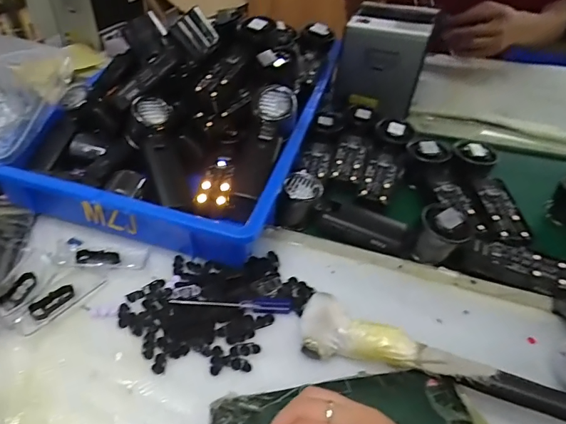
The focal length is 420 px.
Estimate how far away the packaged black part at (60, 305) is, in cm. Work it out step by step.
Edge pixels: (20, 333), (104, 279)
Physical span across the line of sight ~ 10.7 cm
Span in pixels = sqrt((104 - 20)**2 + (333 - 279)**2) = 100 px
Distance from the camera = focal length * physical span / span in pixels = 420 * 10.7 / 100 = 44.9 cm
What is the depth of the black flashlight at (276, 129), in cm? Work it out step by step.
Edge pixels: (259, 88), (271, 171)
Physical span across the line of sight ~ 10.5 cm
Span in pixels = sqrt((271 - 259)**2 + (171 - 88)**2) = 84 px
Distance from the camera = focal length * physical span / span in pixels = 420 * 10.5 / 84 = 52.5 cm
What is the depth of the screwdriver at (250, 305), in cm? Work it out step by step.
Edge pixels: (168, 303), (291, 303)
Physical span across the line of sight ~ 12.7 cm
Span in pixels = 291 - 168 = 123 px
Distance from the camera = focal length * physical span / span in pixels = 420 * 12.7 / 123 = 43.4 cm
